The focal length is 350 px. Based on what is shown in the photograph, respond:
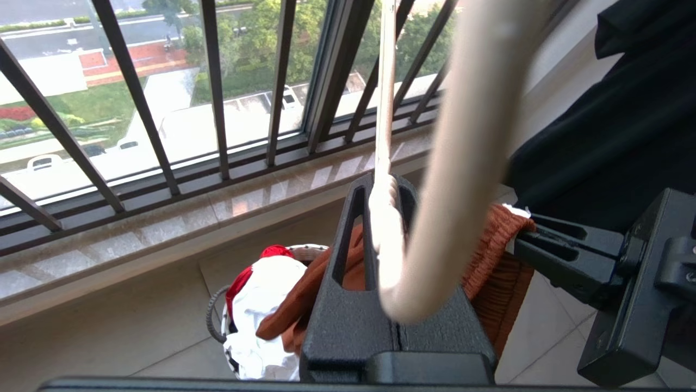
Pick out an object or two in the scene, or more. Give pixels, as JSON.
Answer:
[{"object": "white laundry basket", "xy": [239, 338]}]

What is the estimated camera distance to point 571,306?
146.2 cm
